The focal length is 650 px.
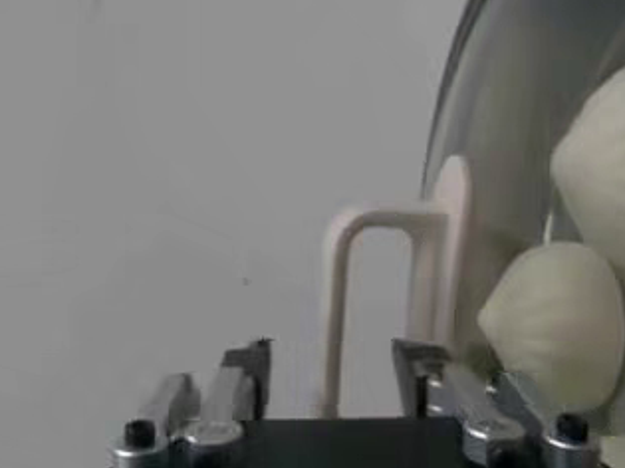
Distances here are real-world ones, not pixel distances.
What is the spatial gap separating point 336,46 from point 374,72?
3.7 centimetres

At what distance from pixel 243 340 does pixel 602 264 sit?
320 mm

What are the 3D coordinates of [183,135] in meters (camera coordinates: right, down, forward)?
(-0.104, -0.079, 0.521)

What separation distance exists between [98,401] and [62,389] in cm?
3.1

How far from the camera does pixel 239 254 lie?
532 millimetres

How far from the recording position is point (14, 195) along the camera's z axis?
1.707ft

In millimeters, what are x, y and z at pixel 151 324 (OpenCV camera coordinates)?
(-131, 73, 533)

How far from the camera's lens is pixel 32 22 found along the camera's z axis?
1.671 feet

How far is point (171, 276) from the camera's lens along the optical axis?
1.741 feet

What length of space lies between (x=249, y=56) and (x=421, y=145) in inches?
6.22

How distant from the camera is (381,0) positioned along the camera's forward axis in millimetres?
522

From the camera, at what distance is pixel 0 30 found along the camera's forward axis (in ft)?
1.671

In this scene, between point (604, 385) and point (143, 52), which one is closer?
point (604, 385)

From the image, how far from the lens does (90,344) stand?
533mm

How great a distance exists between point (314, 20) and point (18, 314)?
0.338 metres

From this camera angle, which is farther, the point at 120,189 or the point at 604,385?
the point at 120,189

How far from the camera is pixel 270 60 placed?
52.0cm

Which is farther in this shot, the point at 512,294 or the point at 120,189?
the point at 120,189

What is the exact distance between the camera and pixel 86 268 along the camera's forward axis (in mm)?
527

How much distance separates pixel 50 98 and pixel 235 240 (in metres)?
0.187

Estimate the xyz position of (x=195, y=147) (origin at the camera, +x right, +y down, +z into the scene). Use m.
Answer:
(-0.094, -0.070, 0.522)
